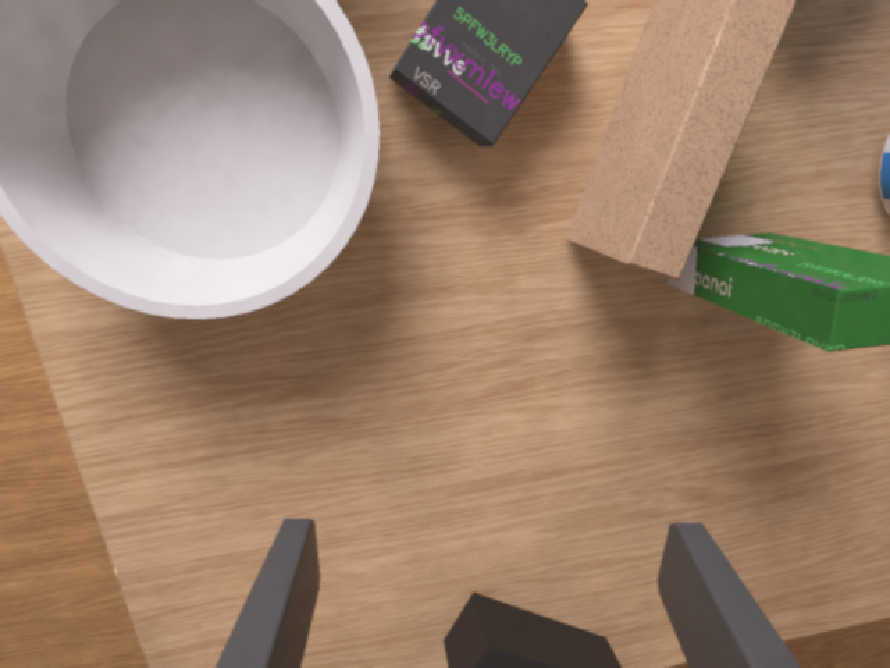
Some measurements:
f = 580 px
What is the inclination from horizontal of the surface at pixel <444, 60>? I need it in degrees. 0°
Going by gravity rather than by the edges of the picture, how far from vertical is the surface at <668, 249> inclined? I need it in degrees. 90°
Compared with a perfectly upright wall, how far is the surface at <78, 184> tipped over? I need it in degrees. 14°
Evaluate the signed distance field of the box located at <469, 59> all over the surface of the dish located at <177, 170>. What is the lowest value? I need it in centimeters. 1.3 centimetres
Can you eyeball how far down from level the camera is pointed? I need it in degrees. 71°
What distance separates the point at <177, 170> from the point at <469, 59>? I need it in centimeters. 11.9 centimetres
